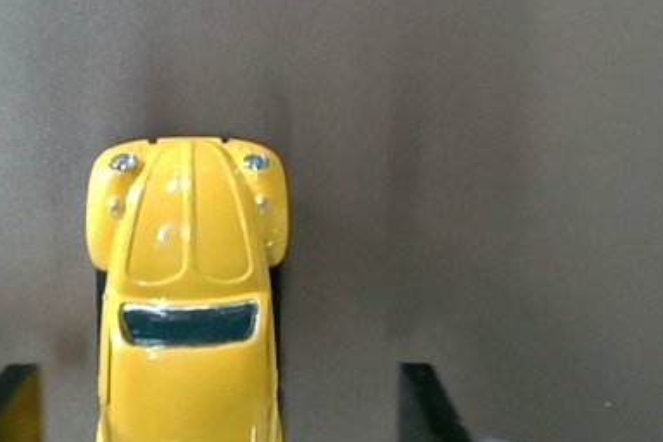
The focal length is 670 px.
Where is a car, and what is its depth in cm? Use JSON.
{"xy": [190, 339], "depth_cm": 14.2}
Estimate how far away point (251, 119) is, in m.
0.17
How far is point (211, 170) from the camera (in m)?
0.15
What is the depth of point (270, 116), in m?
0.17
